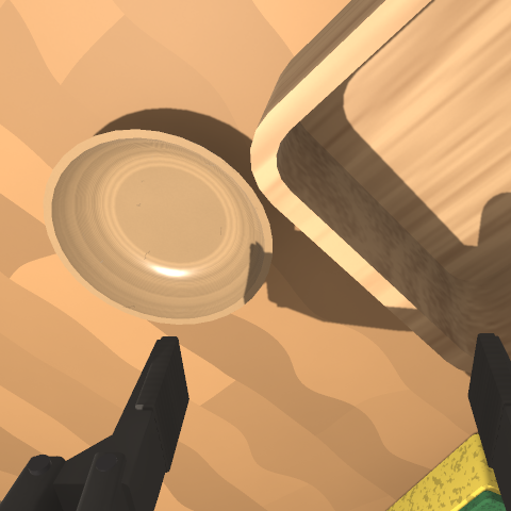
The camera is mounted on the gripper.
The point at (331, 163) sits 7.2 centimeters from the gripper's fingertips.
The sideways correction needed to align the end effector with the bowl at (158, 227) is 6.7 centimeters to the left.
The point at (131, 247) lies to the gripper's left.
The camera's distance to the bowl comes out to 22.8 centimeters.
